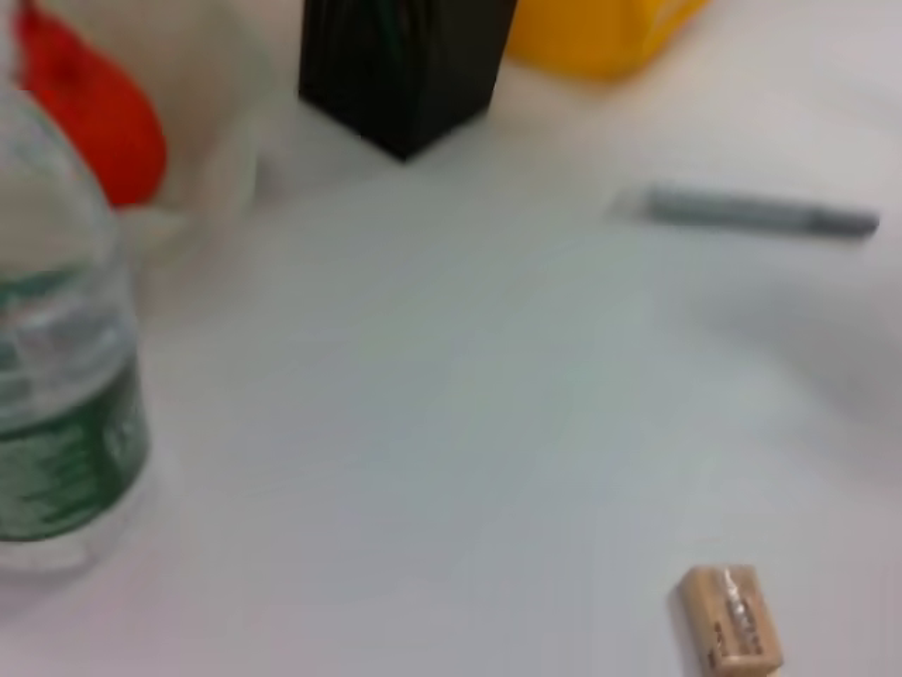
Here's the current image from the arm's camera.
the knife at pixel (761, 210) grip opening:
0.7in.
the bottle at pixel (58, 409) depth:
7.6in.
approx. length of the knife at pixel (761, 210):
5.0in.
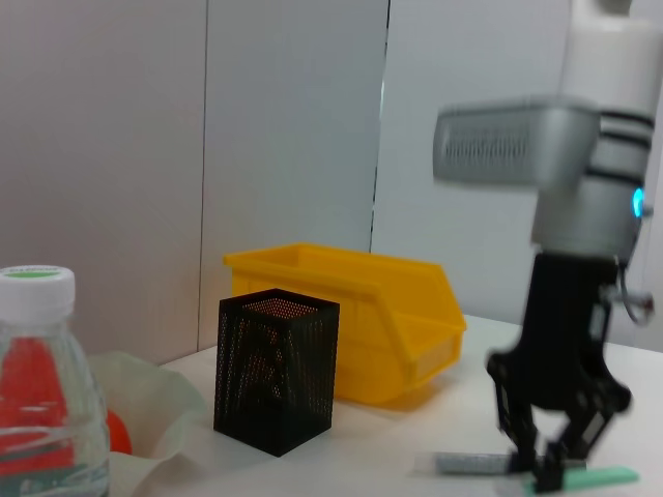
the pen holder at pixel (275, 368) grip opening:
3.8in.
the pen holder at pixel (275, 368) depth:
18.8in.
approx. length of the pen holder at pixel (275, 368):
5.5in.
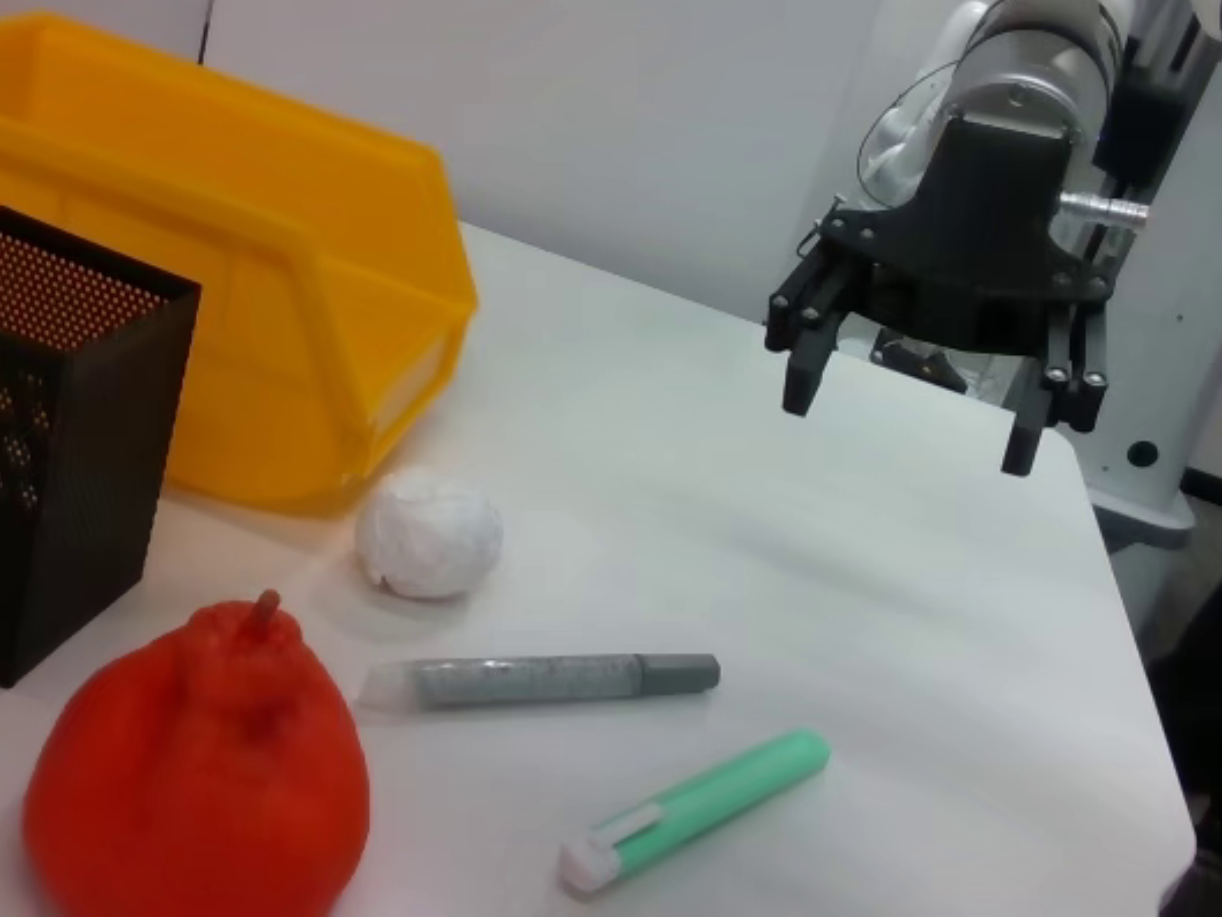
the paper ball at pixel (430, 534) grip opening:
2.0in.
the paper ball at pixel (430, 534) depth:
19.1in.
